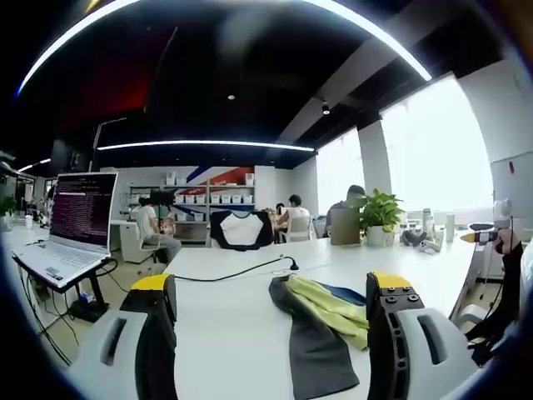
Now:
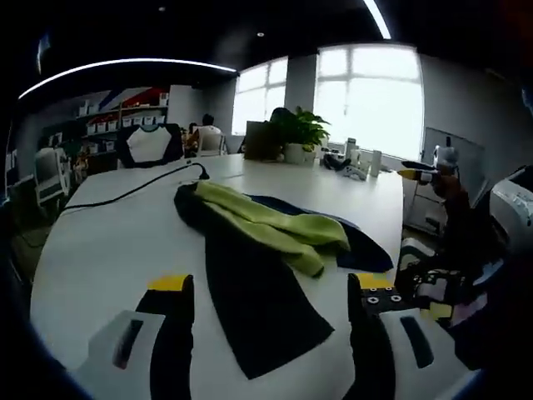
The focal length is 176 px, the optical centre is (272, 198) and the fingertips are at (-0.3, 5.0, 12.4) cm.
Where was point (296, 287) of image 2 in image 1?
[346, 355]
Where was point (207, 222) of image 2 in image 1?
[295, 309]
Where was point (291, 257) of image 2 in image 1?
[349, 336]
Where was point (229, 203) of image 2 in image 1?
[313, 296]
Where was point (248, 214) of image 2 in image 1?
[326, 305]
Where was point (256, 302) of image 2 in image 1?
[317, 362]
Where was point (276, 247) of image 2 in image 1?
[340, 331]
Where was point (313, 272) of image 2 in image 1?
[361, 347]
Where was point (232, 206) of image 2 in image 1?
[315, 298]
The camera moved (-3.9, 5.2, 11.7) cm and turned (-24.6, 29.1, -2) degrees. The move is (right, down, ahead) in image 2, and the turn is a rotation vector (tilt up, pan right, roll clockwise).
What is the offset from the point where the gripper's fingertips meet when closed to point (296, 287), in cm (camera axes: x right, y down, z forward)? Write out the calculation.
Same point in image 1: (346, 355)
Lens distortion: too large to triangulate
Depth ≈ 17.7 cm
Right of the camera ≈ 2.7 cm
Down from the camera ≈ 10.1 cm
Offset = (right, down, depth) − fingertips = (2.7, 10.1, 17.7) − (-0.3, 5.0, 12.4) = (3.0, 5.1, 5.3) cm
Between the fingers? no
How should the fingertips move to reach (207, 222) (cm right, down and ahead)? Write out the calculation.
Same point in image 1: (295, 309)
Lens distortion: too large to triangulate
Depth ≈ 28.0 cm
Right of the camera ≈ -11.0 cm
Down from the camera ≈ 4.1 cm
Offset = (right, down, depth) − fingertips = (-11.0, 4.1, 28.0) − (-0.3, 5.0, 12.4) = (-10.7, -0.9, 15.6) cm
Between the fingers? no
